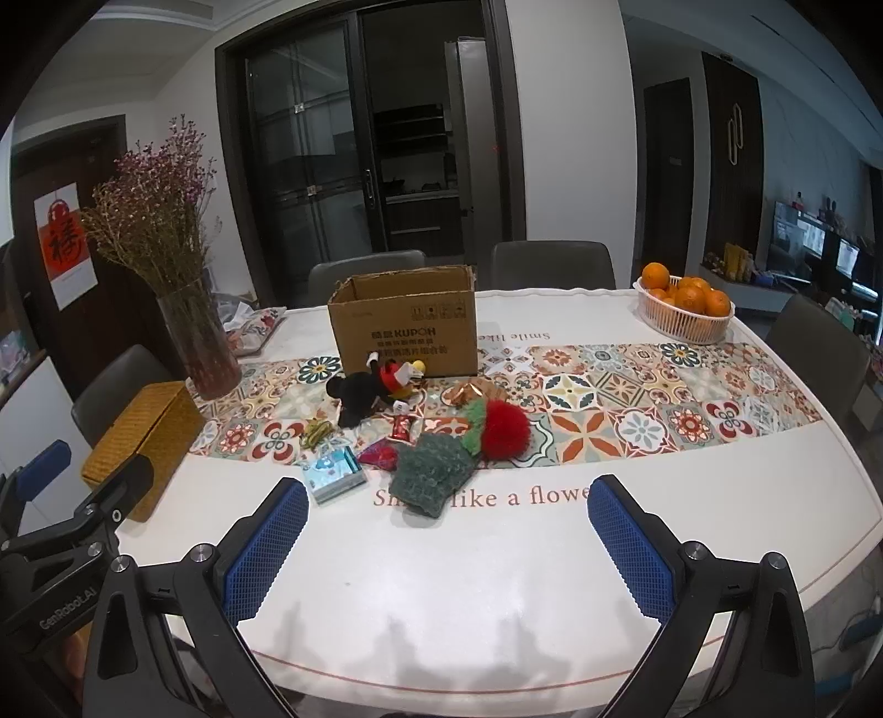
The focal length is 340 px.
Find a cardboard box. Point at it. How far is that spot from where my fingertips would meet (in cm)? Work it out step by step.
Where the fingertips would meet: at (449, 474), depth ≈ 12.9 cm
Cardboard box: at (406, 315), depth ≈ 51.1 cm
Ahead = object depth - fingertip depth = 51.1 - 12.9 = 38.2 cm
Right of the fingertips ≈ -6.2 cm
Down from the fingertips ≈ -13.5 cm
Total distance = √(ahead² + right² + down²) = √(38.2² + (-6.2)² + (-13.5)²) = 41.0 cm
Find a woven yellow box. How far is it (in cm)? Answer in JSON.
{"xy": [160, 422], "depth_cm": 41.4}
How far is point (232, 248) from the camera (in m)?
1.617
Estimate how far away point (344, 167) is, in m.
1.470
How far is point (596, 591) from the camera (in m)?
0.267
